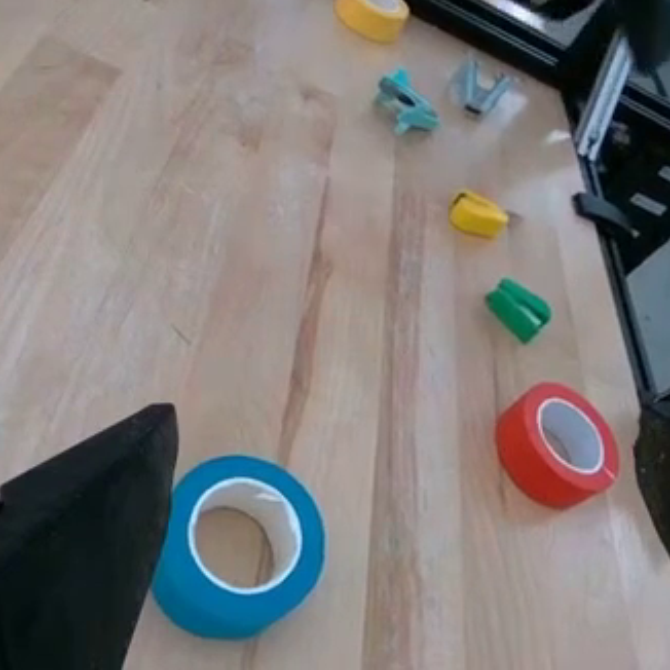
* **the blue tape roll relative to gripper (millimetres; positive means right and up and forward):** (-50, -112, 75)
* **fingertip offset to the blue clip (millimetres; count right and up and forward as positive):** (48, 20, 421)
